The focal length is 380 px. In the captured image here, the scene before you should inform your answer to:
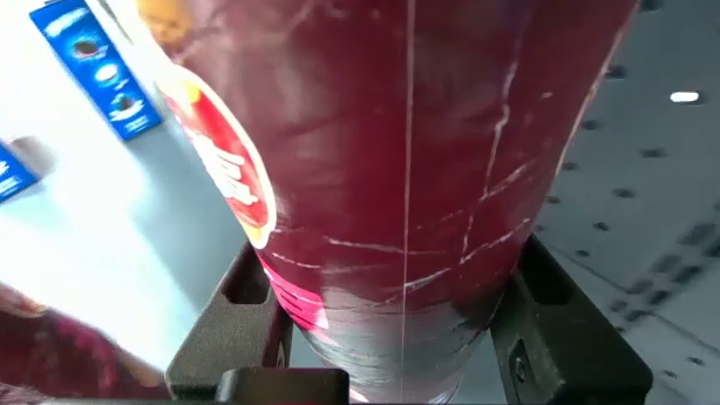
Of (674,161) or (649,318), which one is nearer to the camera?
(674,161)

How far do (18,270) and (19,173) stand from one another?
11.2cm

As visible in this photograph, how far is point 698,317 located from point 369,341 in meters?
0.172

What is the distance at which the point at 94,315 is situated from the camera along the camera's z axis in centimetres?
29.7

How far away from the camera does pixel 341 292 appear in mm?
71

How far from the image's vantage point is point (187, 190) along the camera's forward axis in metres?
0.378

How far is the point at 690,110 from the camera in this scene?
129 mm

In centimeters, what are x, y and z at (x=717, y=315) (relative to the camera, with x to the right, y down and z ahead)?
(15.2, 4.8, 16.3)

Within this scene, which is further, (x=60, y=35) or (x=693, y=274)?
(x=60, y=35)

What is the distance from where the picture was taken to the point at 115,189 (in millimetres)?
384

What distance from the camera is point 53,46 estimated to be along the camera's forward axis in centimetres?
32.2

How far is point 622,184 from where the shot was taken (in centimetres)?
16.0

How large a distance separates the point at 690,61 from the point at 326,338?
140 mm

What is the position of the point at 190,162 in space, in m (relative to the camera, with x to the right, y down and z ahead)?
(-0.179, -0.042, 0.404)

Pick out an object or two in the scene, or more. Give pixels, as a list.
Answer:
- held chip can [409, 166]

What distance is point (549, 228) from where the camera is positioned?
20.2 centimetres

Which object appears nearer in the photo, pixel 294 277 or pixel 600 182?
pixel 294 277

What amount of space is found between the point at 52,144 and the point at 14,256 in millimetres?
157
